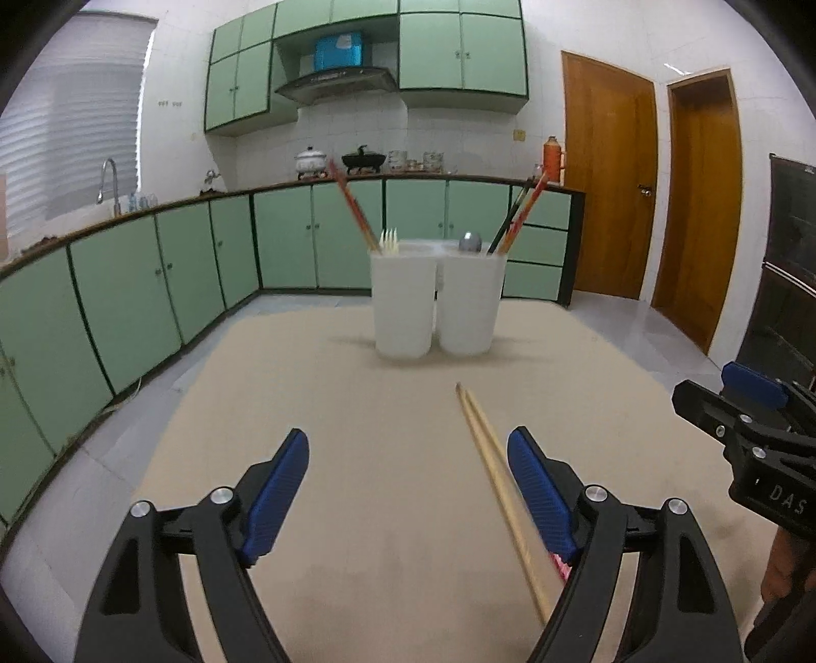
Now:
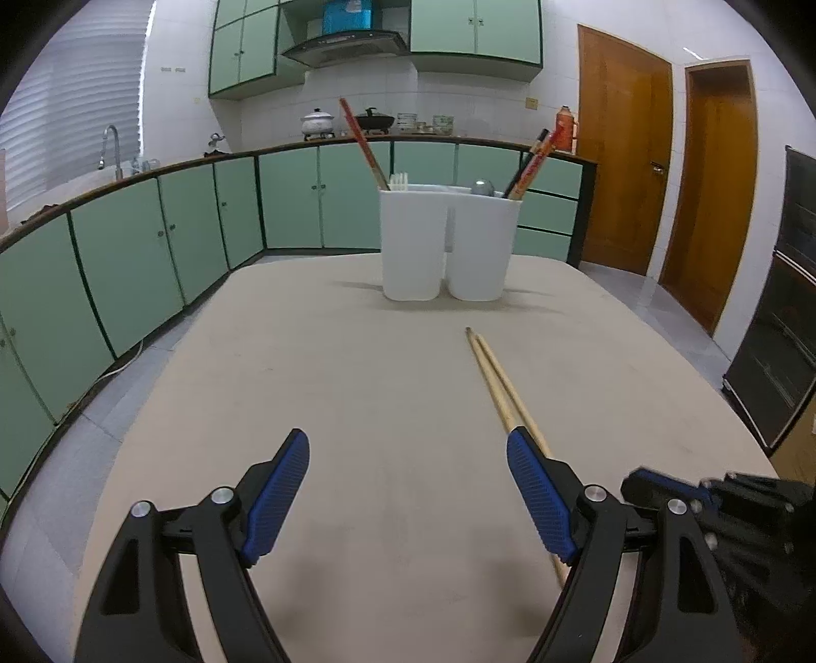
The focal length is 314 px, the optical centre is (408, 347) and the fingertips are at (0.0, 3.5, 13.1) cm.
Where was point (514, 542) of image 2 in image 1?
[500, 587]
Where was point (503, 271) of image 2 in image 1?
[492, 324]
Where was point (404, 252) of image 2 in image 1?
[396, 311]
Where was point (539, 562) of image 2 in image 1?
[523, 604]
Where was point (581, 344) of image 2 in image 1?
[568, 393]
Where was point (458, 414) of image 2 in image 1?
[448, 472]
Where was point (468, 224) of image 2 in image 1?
[456, 282]
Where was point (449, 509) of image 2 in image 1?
[440, 558]
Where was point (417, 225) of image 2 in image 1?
[407, 286]
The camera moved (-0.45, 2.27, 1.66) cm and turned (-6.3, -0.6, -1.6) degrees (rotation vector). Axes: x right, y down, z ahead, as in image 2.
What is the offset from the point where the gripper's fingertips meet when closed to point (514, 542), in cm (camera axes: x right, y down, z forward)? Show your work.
In image 1: (500, 587)
Lens distortion: too large to triangulate
Estimated depth ~ 13.4 cm
Right of the camera ~ 5.6 cm
Down from the camera ~ 10.2 cm
Offset = (right, down, depth) - fingertips = (5.6, 10.2, 13.4) - (0.0, 3.5, 13.1) = (5.6, 6.7, 0.3) cm
Would closing now pinch that exact spot? no
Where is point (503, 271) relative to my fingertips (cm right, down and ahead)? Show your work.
In image 1: (492, 324)
Lens distortion: too large to triangulate
Estimated depth ~ 34.0 cm
Right of the camera ~ 10.9 cm
Down from the camera ~ -8.7 cm
Offset = (right, down, depth) - fingertips = (10.9, -8.7, 34.0) - (0.0, 3.5, 13.1) = (10.9, -12.2, 20.9) cm
Would closing now pinch that exact spot? no
